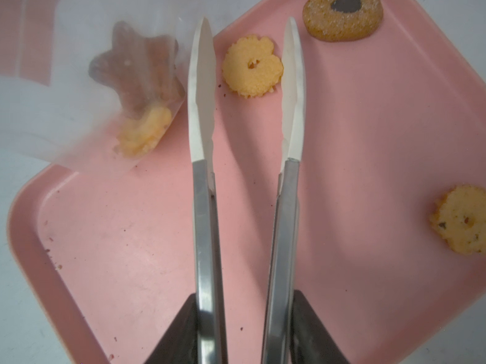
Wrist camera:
Camera distance of the round cookie near 469,227?
A: 13.2cm
B: 8.6cm
-> A
What is the Euclidean distance between the heart cookie near 340,23 and the round cookie near 469,227?
A: 15.5cm
B: 10.2cm
-> A
The yellow cookie near 145,129 — how long is it?
A: 4.4cm
B: 1.9cm
C: 2.9cm
-> A
